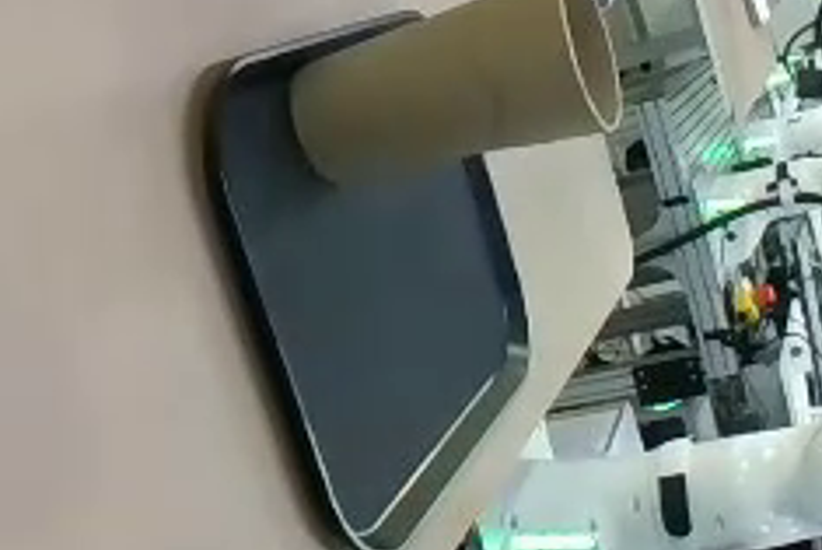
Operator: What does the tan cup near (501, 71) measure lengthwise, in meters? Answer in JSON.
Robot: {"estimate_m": 0.171}
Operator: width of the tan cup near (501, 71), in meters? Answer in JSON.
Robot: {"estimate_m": 0.071}
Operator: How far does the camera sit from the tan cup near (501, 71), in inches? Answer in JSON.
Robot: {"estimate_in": 23.5}
